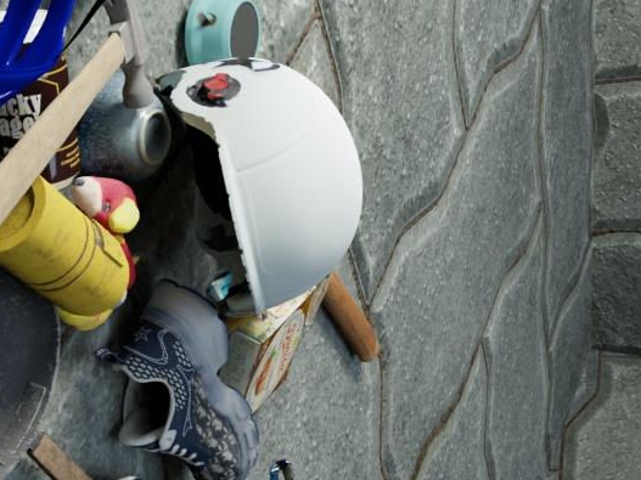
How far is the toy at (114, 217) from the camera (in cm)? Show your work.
Opposite edges: (106, 176), (94, 328)
Physical span ≈ 13.3 cm
Apparent span = sqrt((106 - 94)^2 + (328 - 176)^2) = 152 px
Focal length ≈ 1120 px
Depth = focal length * physical span / apparent span = 1120 * 13.3 / 152 = 98.0 cm
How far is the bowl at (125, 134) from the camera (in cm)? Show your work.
Opposite edges: (122, 72), (122, 180)
Physical span ≈ 9.7 cm
Apparent span = 180 - 72 = 108 px
Depth = focal length * physical span / apparent span = 1120 * 9.7 / 108 = 100.6 cm
